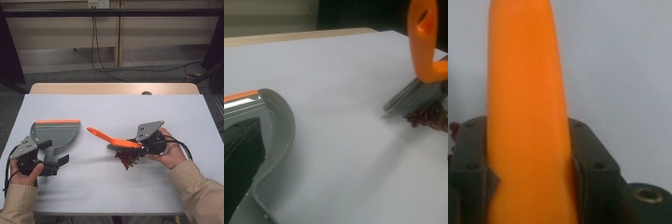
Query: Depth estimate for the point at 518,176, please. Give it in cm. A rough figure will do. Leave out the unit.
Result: 8
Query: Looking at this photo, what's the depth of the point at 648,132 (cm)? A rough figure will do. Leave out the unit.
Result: 20
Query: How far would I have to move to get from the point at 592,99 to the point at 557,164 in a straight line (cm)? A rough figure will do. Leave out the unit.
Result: 12
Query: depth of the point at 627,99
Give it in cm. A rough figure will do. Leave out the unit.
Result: 21
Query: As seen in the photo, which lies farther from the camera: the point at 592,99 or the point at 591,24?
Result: point at 591,24
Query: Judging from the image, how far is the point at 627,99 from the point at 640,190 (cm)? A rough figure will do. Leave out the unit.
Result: 14
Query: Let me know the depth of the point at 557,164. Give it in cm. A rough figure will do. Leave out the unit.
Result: 8
